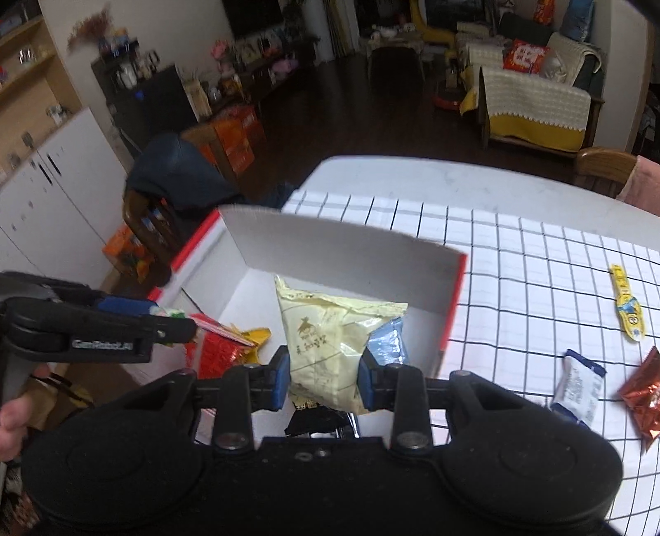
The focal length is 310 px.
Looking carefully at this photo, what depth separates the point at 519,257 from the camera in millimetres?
337

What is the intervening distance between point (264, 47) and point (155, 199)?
321.7cm

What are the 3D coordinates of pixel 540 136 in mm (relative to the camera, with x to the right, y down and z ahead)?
(1286, -851, 1324)

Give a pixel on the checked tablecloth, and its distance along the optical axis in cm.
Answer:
[516,256], 33.9 cm

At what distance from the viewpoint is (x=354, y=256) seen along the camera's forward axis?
0.305 meters

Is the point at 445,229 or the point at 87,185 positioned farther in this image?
the point at 87,185

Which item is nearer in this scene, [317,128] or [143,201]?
[143,201]

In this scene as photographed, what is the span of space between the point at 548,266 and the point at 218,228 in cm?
41.6

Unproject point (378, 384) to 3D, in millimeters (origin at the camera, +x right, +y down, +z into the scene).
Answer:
(19, 35, 100)

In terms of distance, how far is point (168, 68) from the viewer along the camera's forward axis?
148.5 cm

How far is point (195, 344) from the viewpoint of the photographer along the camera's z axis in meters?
0.299

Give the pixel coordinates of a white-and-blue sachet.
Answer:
(578, 386)

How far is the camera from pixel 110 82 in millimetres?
1332

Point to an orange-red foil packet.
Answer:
(644, 396)

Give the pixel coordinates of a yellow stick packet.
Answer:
(627, 307)

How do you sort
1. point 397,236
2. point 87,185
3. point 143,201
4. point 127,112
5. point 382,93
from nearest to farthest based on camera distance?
1. point 397,236
2. point 143,201
3. point 87,185
4. point 127,112
5. point 382,93

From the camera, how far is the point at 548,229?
1.154ft

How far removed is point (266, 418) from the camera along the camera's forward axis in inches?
11.25

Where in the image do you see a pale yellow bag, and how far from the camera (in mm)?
[326,342], 130 mm

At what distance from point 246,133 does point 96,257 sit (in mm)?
1365

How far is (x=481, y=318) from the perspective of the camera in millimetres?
304

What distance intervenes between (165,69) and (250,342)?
6.920 ft
